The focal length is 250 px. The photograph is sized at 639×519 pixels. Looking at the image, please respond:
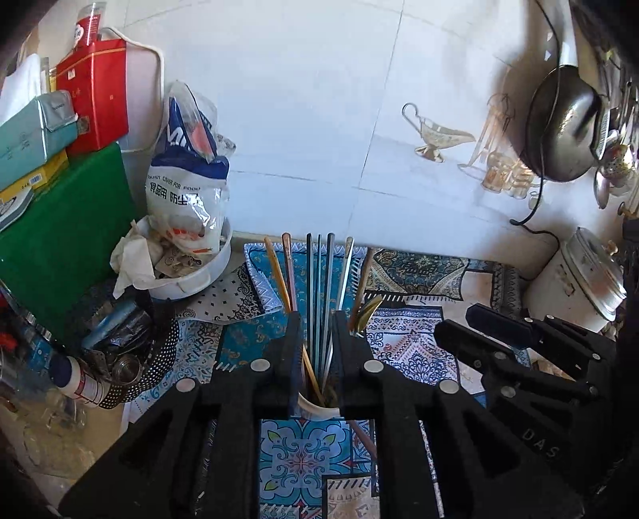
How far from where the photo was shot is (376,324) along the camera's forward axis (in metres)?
0.408

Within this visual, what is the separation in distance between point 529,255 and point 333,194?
521 millimetres

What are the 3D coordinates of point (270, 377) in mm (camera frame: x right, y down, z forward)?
(-16, 40, 73)

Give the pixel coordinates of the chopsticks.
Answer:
[319,279]

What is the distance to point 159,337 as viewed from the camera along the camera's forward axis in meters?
0.280

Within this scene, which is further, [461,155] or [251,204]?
[251,204]

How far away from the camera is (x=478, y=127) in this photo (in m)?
0.286

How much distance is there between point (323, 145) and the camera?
0.337 metres

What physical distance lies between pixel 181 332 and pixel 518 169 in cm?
64.4

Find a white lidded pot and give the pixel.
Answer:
(578, 279)

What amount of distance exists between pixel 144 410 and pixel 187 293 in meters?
0.192

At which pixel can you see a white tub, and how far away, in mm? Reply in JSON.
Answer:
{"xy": [191, 275], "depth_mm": 294}

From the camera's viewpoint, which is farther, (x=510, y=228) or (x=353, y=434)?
(x=510, y=228)

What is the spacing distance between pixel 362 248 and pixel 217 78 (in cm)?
37.8

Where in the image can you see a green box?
[60,248]

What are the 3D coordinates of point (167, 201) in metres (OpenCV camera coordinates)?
(-0.199, -0.074, 0.272)

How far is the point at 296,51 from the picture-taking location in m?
0.238

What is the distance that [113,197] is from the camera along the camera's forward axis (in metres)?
0.287

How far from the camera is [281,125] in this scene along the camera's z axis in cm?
31.7

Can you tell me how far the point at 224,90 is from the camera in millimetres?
274

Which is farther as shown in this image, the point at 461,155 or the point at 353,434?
the point at 461,155
